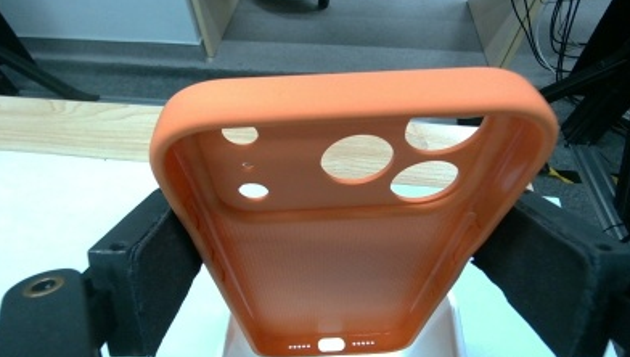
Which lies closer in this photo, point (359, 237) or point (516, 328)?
point (359, 237)

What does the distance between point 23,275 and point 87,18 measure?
1.47m

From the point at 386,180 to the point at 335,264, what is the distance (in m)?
0.04

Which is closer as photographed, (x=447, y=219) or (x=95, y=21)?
(x=447, y=219)

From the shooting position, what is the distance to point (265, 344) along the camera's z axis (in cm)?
16.3

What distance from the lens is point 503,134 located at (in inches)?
2.65

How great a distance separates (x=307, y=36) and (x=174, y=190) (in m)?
1.64

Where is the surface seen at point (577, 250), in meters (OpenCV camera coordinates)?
(0.048, 0.013, 0.065)

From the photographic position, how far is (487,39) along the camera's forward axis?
1461 mm

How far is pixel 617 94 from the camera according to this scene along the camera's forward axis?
3.379 feet

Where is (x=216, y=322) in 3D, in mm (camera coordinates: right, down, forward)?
(-66, 96, 231)

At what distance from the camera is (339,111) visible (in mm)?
54

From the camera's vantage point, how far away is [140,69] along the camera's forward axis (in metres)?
1.44

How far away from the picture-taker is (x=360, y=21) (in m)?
1.63

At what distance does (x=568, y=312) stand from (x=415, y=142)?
0.29 metres

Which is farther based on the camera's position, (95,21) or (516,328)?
(95,21)

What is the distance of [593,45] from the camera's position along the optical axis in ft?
3.18
